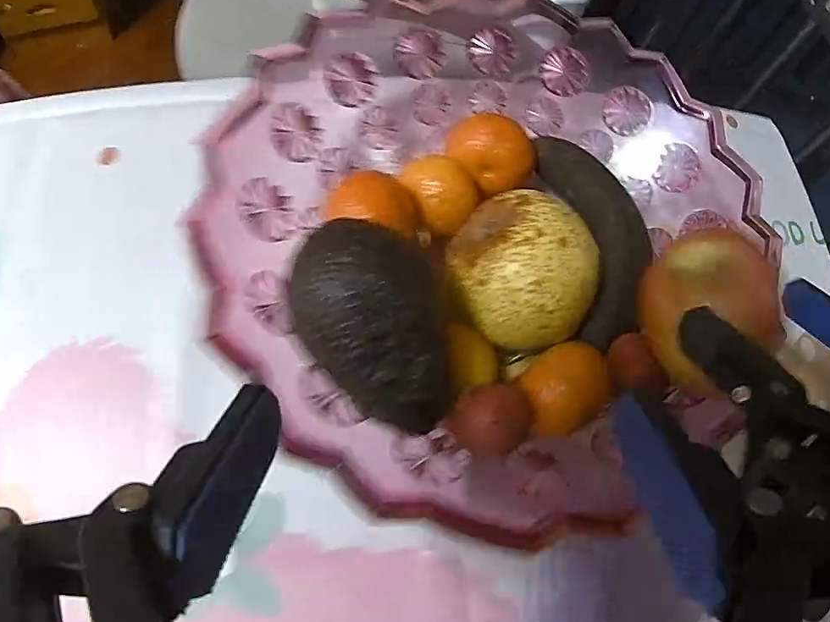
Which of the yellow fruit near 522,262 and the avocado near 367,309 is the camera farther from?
yellow fruit
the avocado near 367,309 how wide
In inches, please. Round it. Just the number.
2
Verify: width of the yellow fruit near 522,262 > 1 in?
Yes.
